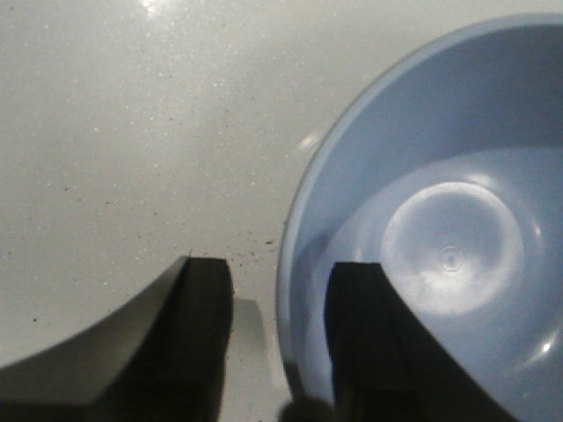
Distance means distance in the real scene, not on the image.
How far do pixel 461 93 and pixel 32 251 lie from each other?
5.92 inches

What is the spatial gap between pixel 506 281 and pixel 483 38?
0.097 metres

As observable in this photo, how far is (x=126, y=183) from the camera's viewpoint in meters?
0.154

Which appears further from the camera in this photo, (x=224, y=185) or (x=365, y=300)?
(x=224, y=185)

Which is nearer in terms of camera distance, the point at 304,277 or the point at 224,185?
the point at 304,277

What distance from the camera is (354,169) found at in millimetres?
133

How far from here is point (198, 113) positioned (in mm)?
156

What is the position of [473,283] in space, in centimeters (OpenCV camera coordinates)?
(7.2, 3.5, 16.3)

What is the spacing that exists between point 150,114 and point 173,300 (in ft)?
0.278

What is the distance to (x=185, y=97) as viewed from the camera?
156 millimetres

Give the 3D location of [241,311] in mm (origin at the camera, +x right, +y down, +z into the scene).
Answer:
(-15, 44, 157)

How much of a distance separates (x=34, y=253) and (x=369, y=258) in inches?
4.66

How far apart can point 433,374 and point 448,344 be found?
0.312 ft

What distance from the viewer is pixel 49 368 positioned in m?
0.067

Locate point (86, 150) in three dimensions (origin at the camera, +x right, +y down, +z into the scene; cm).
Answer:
(-6.9, -1.4, 15.3)

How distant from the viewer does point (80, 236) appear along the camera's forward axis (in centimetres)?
15.3

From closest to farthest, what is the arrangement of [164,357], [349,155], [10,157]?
1. [164,357]
2. [349,155]
3. [10,157]

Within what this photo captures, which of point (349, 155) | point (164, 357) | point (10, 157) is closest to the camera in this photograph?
point (164, 357)

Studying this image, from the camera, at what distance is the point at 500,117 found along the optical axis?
140 mm

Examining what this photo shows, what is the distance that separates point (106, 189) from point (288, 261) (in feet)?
0.275

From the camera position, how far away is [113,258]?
154 millimetres

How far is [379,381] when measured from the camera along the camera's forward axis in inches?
2.87
